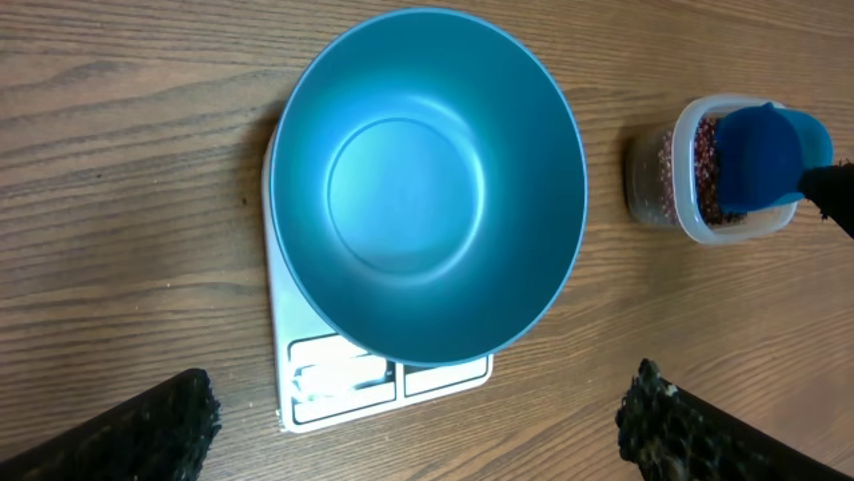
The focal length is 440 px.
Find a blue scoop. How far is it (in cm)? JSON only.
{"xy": [771, 139], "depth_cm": 33.8}
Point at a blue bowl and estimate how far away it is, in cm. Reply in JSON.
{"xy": [429, 174], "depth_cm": 27.1}
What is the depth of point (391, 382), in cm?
28.9
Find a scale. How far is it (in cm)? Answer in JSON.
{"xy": [342, 385], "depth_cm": 27.3}
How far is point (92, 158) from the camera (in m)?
0.227
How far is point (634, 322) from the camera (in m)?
0.414
